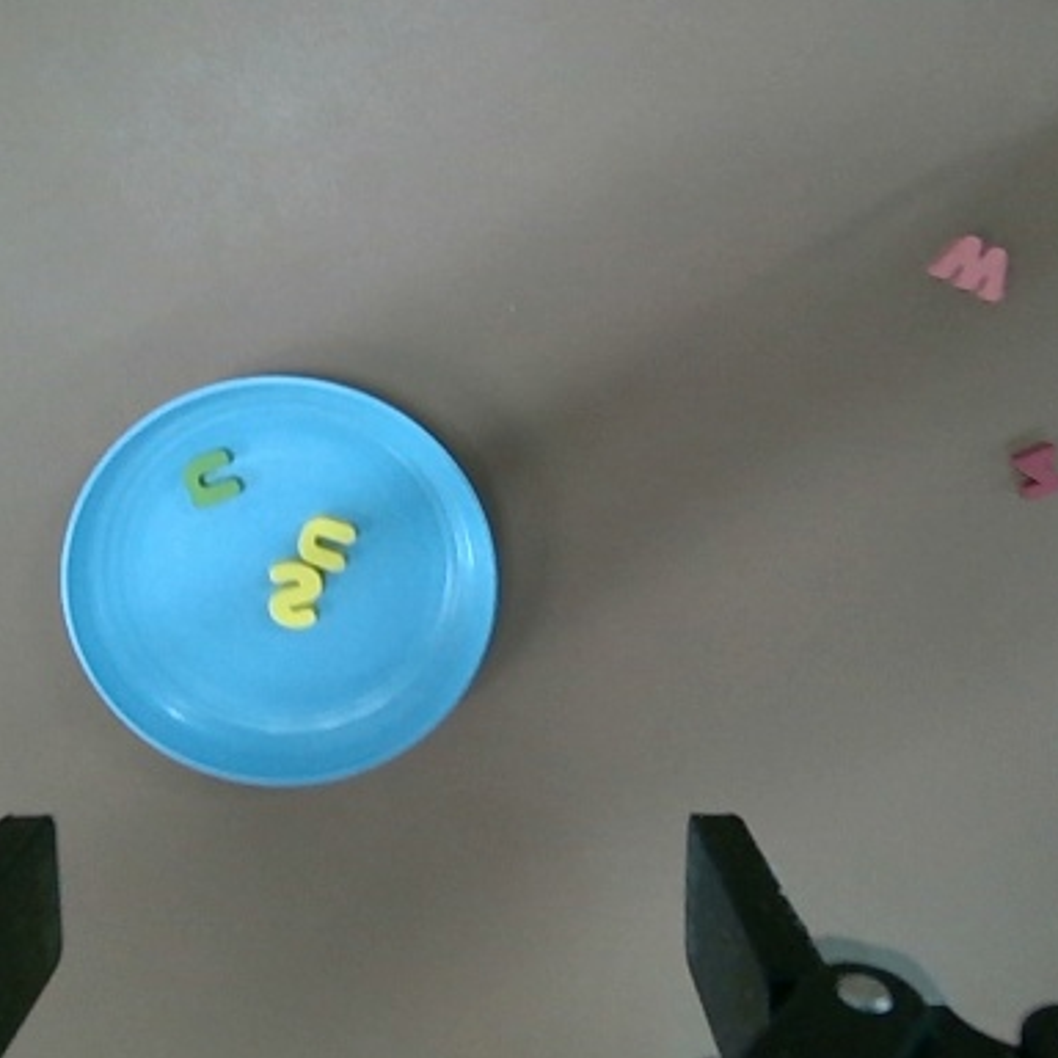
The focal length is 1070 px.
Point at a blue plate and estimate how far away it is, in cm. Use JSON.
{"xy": [235, 695], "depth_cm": 51.5}
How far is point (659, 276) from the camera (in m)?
0.50
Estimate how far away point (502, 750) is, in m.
0.54
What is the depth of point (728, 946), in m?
0.13
